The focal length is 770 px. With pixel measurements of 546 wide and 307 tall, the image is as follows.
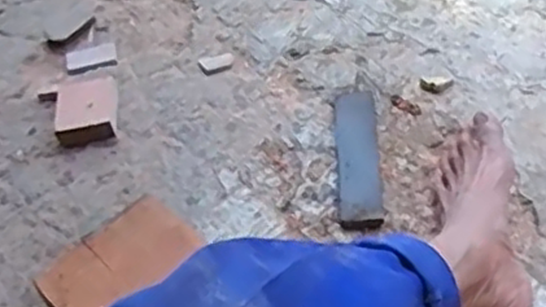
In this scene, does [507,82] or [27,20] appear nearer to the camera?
[507,82]

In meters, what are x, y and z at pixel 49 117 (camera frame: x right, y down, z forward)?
(-0.295, -0.048, 1.038)

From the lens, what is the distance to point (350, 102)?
0.975 metres

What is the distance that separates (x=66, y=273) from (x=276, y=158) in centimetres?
28.6

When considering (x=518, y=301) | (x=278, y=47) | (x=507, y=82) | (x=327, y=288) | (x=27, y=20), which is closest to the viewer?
(x=327, y=288)

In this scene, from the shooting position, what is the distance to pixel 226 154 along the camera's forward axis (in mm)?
956

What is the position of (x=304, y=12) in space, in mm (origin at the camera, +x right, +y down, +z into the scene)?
(45, -203, 1102)

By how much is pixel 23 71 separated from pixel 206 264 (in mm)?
713

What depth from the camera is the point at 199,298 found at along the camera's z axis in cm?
47.1

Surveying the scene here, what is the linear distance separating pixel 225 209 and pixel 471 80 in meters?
0.353

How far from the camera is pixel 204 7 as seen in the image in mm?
1145

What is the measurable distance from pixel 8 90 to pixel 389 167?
21.49 inches

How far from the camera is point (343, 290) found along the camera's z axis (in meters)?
0.563

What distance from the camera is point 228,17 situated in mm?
1124

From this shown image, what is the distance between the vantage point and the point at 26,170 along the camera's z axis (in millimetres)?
985

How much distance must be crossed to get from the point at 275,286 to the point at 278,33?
62.3cm

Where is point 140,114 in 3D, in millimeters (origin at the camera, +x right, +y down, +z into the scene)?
(-173, -51, 1022)

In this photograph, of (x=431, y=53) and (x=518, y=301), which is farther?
(x=431, y=53)

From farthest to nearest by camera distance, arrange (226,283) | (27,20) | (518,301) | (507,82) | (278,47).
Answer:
(27,20) → (278,47) → (507,82) → (518,301) → (226,283)

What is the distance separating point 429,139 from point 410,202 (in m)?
0.094

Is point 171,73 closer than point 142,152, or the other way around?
point 142,152

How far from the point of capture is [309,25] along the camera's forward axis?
108.0 cm

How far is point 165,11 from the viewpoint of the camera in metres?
1.167
